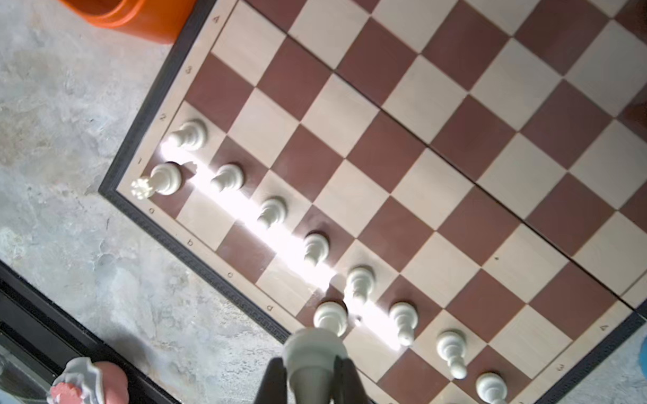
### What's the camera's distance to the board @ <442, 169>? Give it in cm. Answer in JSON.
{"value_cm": 19.2}

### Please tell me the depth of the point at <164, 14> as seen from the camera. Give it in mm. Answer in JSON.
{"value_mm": 172}

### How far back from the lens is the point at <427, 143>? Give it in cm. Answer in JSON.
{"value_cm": 19.0}

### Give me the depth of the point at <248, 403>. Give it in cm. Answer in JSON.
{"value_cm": 26.3}

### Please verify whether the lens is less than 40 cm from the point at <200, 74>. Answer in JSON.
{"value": true}

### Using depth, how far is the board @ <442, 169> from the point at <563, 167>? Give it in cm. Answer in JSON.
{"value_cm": 5.8}

